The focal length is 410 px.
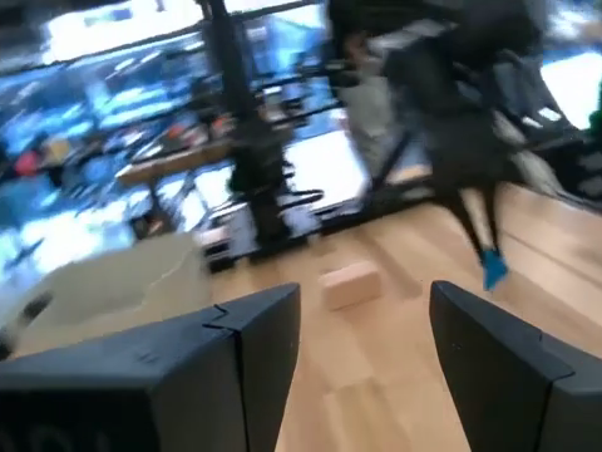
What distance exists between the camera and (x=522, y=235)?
1.488ft

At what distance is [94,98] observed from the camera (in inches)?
139.43

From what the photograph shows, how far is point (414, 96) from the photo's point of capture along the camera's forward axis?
34.6 centimetres

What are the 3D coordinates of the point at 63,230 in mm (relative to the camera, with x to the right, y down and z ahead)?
(-2062, 39, 3648)

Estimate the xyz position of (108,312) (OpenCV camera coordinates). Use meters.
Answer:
(-0.248, 0.111, 0.539)

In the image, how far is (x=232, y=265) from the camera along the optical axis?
1.908 ft

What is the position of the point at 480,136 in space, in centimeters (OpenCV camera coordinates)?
(14.1, -7.0, 31.0)

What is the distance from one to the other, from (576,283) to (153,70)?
12.373 ft

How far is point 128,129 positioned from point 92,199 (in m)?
0.681

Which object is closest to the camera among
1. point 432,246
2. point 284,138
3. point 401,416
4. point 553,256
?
point 401,416

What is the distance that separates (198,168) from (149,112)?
2182mm

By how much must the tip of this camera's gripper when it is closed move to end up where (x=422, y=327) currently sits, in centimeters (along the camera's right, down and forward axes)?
(9.2, 7.1, 25.1)

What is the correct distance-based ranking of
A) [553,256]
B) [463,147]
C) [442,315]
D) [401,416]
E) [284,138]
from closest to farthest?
[442,315]
[401,416]
[463,147]
[553,256]
[284,138]

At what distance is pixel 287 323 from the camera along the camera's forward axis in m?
0.088

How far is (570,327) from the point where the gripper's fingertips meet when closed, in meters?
0.289

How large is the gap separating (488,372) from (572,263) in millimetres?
388

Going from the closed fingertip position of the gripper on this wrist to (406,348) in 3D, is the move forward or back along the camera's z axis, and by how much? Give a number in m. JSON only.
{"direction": "forward", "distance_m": 0.231}

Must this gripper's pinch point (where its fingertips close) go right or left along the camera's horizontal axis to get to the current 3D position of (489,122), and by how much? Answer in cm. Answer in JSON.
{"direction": "right", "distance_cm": 12.6}

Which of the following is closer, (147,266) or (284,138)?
(147,266)

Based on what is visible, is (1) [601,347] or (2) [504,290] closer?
(1) [601,347]

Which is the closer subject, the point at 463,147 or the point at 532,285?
the point at 463,147

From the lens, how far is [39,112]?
11.608 feet

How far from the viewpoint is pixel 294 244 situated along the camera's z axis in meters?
0.584

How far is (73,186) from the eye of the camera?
3.599 metres

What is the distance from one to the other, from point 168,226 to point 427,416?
1.759 m

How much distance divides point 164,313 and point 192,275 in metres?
0.060

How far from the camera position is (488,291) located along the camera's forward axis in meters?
0.378
